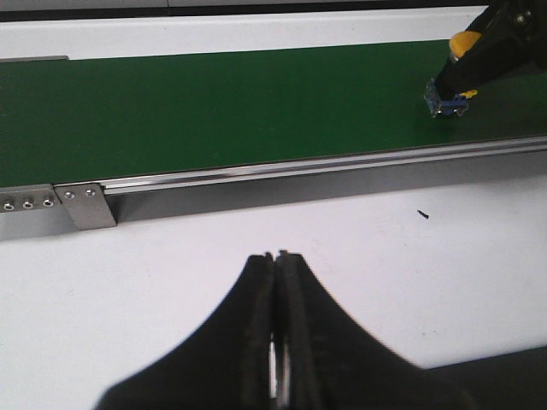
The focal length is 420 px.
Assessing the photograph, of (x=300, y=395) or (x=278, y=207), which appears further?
(x=278, y=207)

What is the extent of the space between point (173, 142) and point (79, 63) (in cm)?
13.8

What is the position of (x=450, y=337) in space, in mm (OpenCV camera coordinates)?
(150, 129, 360)

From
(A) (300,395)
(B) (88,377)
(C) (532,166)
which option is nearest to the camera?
(A) (300,395)

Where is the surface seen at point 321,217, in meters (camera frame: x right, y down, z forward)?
(0.047, 0.031, 0.417)

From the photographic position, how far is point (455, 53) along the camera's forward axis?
354 mm

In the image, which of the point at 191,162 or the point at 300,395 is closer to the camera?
the point at 300,395

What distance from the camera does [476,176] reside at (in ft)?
1.523

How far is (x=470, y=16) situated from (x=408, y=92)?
1.038 feet

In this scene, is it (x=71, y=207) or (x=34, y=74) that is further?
(x=34, y=74)

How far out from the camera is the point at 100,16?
570 mm

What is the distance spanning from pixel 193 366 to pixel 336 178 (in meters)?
0.390

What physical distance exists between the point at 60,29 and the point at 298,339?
1.941 feet

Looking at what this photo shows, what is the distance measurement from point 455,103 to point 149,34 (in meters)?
0.391

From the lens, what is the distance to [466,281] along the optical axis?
39.1 centimetres

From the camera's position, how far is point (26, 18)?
554 mm

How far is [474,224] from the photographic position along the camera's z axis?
0.428 metres

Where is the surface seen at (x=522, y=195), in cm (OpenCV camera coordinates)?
(26.7, 1.0, 45.5)

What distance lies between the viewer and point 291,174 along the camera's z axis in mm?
379

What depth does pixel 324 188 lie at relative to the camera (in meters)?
0.438

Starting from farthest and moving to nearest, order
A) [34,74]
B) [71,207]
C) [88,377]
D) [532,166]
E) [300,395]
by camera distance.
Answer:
[532,166]
[34,74]
[71,207]
[88,377]
[300,395]

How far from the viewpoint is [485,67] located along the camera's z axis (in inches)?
13.14

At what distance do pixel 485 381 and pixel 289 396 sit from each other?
338 millimetres
